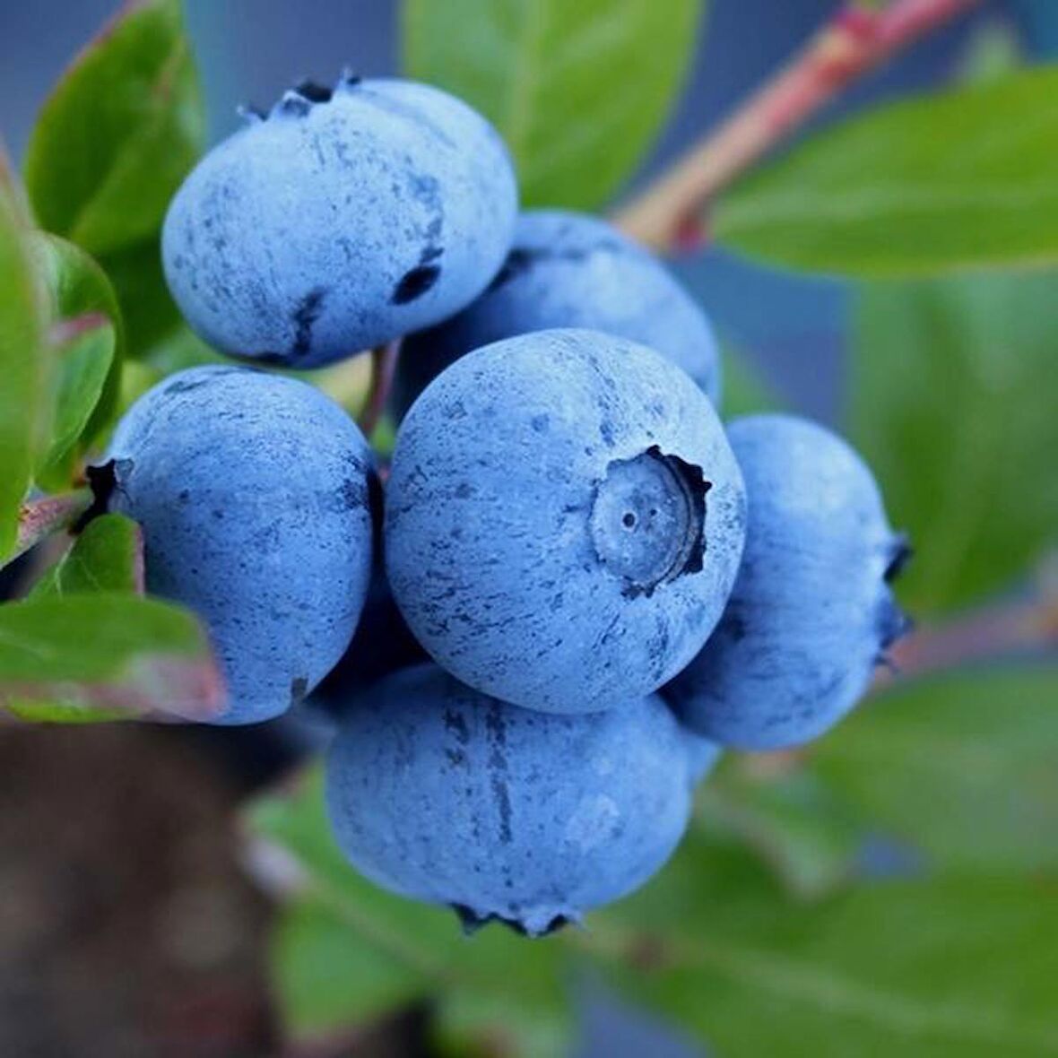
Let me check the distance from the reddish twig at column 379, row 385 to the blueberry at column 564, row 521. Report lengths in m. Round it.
0.02 m
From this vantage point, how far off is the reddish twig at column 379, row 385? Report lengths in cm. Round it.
12 cm
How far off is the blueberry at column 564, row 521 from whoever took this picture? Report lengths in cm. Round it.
10 cm
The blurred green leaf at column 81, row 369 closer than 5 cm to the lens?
no
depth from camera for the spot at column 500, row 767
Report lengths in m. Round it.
0.11 m
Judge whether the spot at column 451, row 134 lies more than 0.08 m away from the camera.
yes
